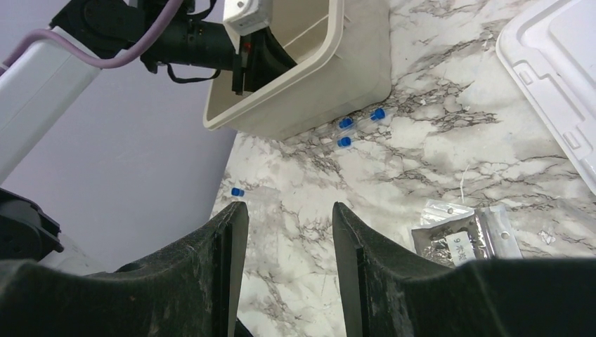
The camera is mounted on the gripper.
**Moving forward 0.29m, would the gripper's fingertips stop short of the white lid seen at <547, 38>? Reply YES or NO.**
NO

**In the picture, would the white lid seen at <547, 38> be moved right or left to get to the beige rectangular plastic bin seen at <332, 33>?**
left

**would the gripper's fingertips end up beyond the beige rectangular plastic bin seen at <332, 33> after going 0.4m forward? Reply YES or NO.**
YES

